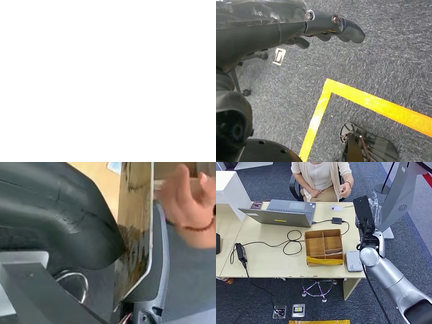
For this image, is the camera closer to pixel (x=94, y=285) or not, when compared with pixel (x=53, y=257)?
Nope.
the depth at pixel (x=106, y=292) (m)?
The depth is 2.17m.
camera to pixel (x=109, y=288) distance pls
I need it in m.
The depth is 2.18m.
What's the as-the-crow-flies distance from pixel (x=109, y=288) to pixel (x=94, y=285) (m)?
It comes to 0.17m.
